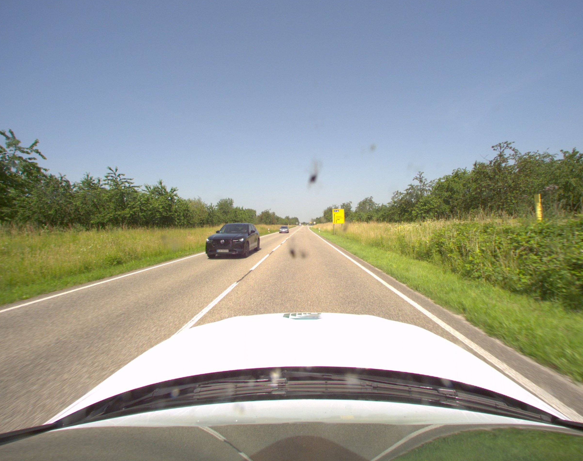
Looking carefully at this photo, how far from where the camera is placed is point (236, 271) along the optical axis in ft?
26.2

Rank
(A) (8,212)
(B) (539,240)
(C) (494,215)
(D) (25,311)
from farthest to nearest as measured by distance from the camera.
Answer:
(A) (8,212)
(C) (494,215)
(B) (539,240)
(D) (25,311)

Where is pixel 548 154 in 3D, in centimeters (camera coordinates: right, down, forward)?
(4169, -1209, 3636)

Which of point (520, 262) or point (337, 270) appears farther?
point (337, 270)

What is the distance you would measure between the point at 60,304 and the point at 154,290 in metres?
1.64

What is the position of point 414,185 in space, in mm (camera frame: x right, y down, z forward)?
(18094, -6590, 33809)

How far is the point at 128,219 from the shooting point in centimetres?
2628

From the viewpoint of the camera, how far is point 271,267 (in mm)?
8650

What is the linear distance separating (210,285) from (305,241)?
55.6 feet

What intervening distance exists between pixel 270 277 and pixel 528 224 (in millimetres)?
6897

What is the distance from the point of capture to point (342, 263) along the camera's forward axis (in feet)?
30.3

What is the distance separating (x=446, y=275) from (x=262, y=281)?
507 cm

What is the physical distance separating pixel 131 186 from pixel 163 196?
5858 millimetres

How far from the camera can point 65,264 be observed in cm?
829

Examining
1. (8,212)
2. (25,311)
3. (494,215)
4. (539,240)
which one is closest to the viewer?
(25,311)

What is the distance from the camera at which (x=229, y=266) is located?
29.8 ft

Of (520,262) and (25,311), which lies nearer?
(25,311)

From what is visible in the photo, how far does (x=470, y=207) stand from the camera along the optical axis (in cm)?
2238

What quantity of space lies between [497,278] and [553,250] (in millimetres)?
1161

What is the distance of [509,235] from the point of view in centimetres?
689

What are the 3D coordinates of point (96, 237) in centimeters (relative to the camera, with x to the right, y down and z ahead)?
(-1030, 36, 1274)

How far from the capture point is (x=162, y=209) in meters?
32.1

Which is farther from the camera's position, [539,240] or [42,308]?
[539,240]
